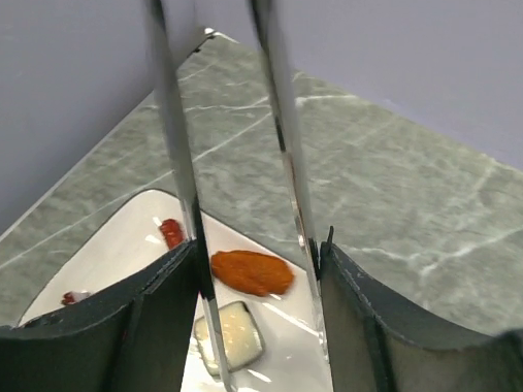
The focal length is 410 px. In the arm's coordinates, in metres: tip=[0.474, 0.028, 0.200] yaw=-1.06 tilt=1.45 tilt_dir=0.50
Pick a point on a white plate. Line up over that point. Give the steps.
White plate: pixel (285, 389)
Where the gripper would land: (247, 346)
Error right in the image ≈ 0.028 m
Error up in the image ≈ -0.024 m
Image right, in the arm's axes = (cos(yaw), sin(yaw)) = (cos(-1.06), sin(-1.06)) = (0.489, -0.872)
Image up, in the arm's axes = (-sin(yaw), cos(yaw)) = (0.872, 0.489)
Move = error right * image right + error up * image up = 0.028 * (0.489, -0.872) + (-0.024) * (0.872, 0.489) = (-0.007, -0.036) m
New position = tip + move = (0.474, 0.028) + (-0.007, -0.036) = (0.467, -0.008) m
Length of the move = sqrt((-0.007)^2 + (-0.036)^2) = 0.037 m
Lined up before moving (within 0.02 m)? 0.037 >= 0.02, so no
